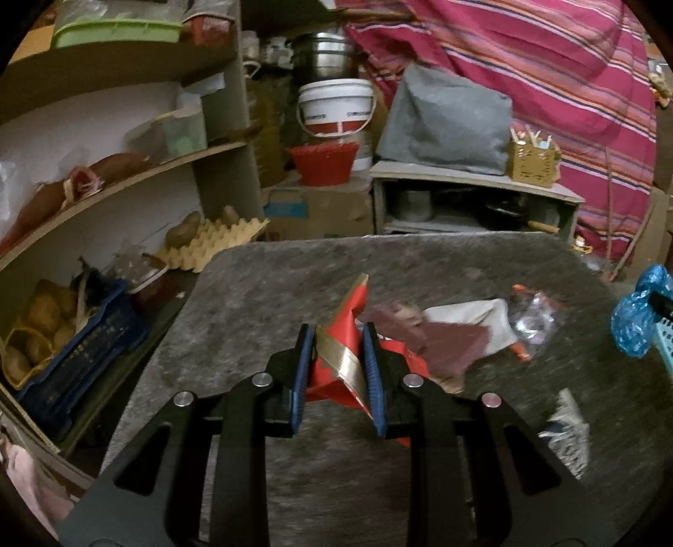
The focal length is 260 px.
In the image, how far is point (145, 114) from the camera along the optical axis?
50.7 centimetres

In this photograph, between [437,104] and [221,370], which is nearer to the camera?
[221,370]

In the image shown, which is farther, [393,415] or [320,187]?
[320,187]

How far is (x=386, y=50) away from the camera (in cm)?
83.8

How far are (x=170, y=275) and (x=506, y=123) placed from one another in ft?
3.711

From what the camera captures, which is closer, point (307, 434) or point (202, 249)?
point (307, 434)

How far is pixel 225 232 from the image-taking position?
0.753 m

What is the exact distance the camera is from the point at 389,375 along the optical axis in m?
0.079

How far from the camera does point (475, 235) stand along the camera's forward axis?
0.448 metres

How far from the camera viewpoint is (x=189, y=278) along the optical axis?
595 mm

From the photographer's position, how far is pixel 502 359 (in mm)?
226

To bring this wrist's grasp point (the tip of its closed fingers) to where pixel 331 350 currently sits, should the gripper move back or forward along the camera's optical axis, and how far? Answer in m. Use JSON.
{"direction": "back", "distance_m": 0.033}

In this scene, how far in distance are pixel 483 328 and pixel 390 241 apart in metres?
0.270

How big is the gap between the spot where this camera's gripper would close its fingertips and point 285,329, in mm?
187

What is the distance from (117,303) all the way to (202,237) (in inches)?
16.08

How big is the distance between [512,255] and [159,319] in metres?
0.720

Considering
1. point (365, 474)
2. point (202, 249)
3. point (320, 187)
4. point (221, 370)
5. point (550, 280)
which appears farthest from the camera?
point (320, 187)

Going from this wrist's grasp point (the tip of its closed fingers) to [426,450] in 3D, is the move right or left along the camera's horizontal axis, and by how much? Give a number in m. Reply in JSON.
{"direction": "right", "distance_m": 0.021}

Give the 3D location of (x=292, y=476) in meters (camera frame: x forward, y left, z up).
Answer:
(0.155, 0.035, -0.164)

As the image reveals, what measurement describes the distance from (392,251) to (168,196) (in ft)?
2.379

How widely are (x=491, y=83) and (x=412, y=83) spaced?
431 millimetres

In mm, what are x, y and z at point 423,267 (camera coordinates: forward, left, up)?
(383, -133, 1)

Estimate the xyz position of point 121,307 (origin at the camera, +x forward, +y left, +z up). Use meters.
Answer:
(0.360, 0.403, -0.073)

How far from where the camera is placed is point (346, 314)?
4.37 inches

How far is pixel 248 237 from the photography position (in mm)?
710

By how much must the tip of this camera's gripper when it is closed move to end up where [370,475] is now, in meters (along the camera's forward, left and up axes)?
(0.022, -0.026, -0.125)

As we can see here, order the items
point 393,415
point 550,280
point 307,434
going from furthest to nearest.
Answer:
point 550,280, point 307,434, point 393,415
